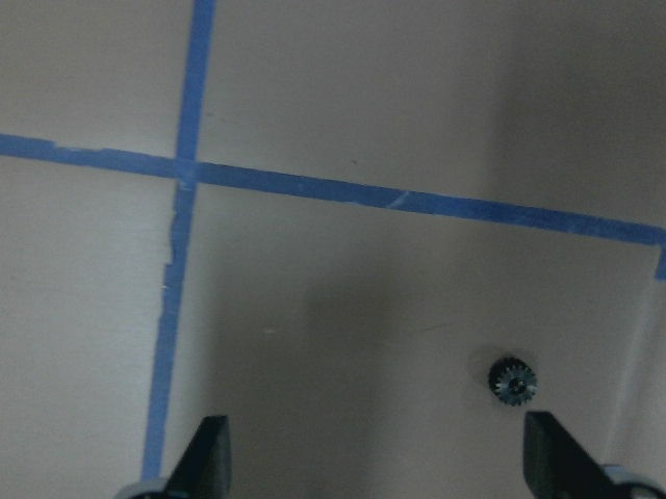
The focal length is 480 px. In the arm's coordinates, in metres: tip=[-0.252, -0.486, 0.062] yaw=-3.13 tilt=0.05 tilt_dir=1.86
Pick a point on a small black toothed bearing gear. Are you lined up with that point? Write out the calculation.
Small black toothed bearing gear: pixel (512, 379)
Spot straight below the gripper: (359, 349)
Offset right in the image ≈ 0.074 m
Offset up in the image ≈ -0.017 m
Image right, in the arm's axes = (cos(yaw), sin(yaw)) = (cos(-3.13), sin(-3.13)) = (-1.000, -0.012)
Image up, in the arm's axes = (-sin(yaw), cos(yaw)) = (0.012, -1.000)
Move = offset right × image right + offset up × image up = 0.074 × (-1.000, -0.012) + (-0.017) × (0.012, -1.000) = (-0.074, 0.016) m
Target = tip + move = (-0.252, -0.486) + (-0.074, 0.016) = (-0.326, -0.470) m
Distance to move = √((-0.074)² + 0.016²) = 0.076 m
Lined up (within 0.02 m)? 0.076 ≥ 0.02, so no
